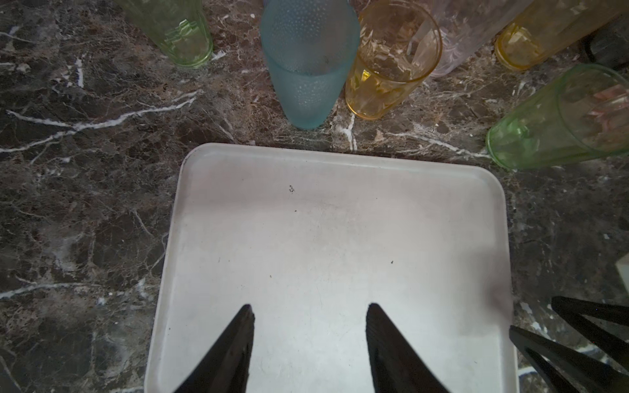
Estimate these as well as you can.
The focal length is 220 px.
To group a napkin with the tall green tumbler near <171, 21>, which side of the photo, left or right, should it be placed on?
Left
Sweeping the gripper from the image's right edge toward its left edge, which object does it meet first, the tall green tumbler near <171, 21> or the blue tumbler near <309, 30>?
The blue tumbler
